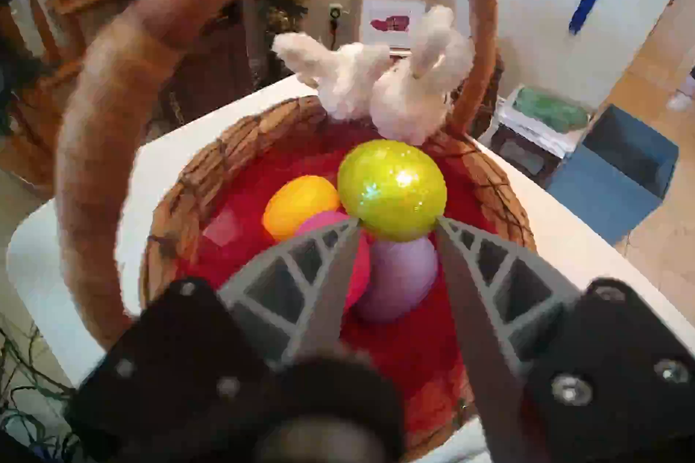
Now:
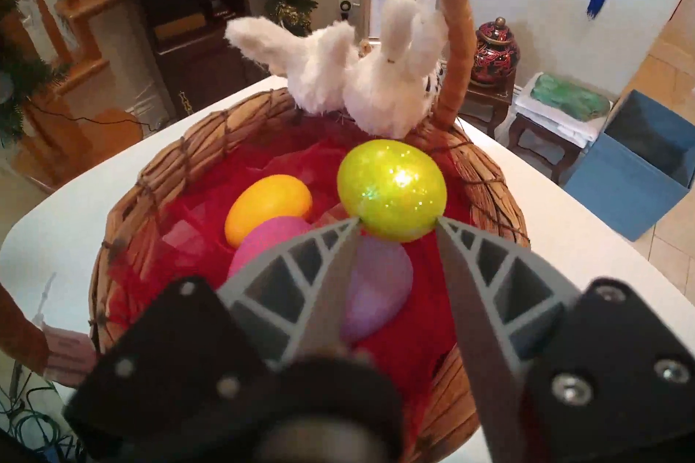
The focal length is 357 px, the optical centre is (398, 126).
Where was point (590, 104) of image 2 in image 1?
[569, 116]
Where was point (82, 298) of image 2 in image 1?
hidden
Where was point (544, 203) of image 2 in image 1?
[538, 208]
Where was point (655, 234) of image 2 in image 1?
[629, 243]
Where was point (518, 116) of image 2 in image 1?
[500, 126]
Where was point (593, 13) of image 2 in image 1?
[574, 30]
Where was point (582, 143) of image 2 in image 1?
[561, 154]
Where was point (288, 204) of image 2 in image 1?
[321, 204]
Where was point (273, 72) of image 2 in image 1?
[301, 81]
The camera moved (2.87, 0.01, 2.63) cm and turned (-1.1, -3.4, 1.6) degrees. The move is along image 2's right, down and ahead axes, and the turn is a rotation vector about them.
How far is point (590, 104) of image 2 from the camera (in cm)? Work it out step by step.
Match in image 1: (569, 116)
Lens distortion: small
Without the rotation = (569, 116) rotated by (1.1, 3.4, -1.6) degrees = (596, 103)
Disparity in x = 596 − 590 = 6 px, too small to triangulate
Depth by eye ≈ 120.7 cm
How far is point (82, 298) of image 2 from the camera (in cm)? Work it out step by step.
Match in image 1: hidden, so can't triangulate
Depth by eye ≈ 23.7 cm
